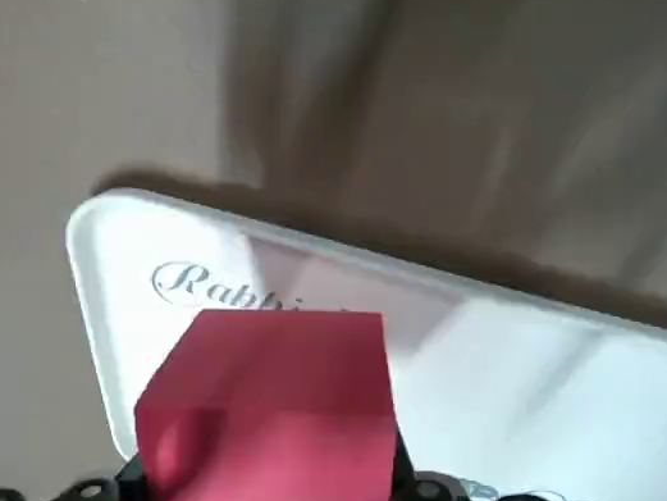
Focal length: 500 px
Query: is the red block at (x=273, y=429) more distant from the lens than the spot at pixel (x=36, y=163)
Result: no
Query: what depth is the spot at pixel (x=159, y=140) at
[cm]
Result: about 16.5 centimetres
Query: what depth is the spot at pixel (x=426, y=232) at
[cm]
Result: about 16.7 centimetres
